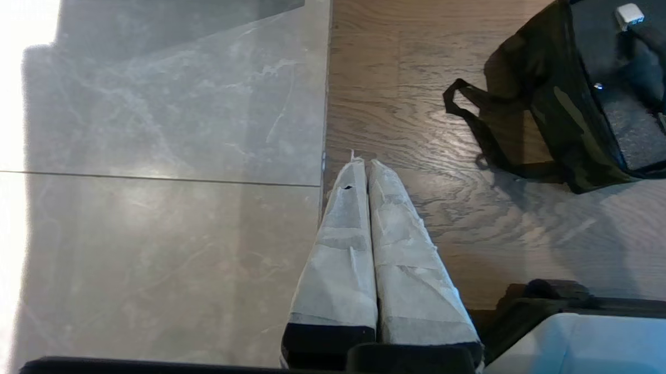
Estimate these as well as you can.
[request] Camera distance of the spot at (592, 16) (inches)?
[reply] 18.5in
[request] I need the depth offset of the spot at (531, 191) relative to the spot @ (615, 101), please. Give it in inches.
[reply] 5.4in
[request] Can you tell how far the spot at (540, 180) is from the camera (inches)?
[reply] 23.8in
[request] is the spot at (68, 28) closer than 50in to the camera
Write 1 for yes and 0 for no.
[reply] 1
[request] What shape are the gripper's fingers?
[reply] Long and tapered to a point
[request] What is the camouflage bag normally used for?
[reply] Carrying things
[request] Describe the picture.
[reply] A gripper with two pale, tape-wrapped fingers points over a floor of grey tile and brown wood, with a camouflage bag at the upper right.
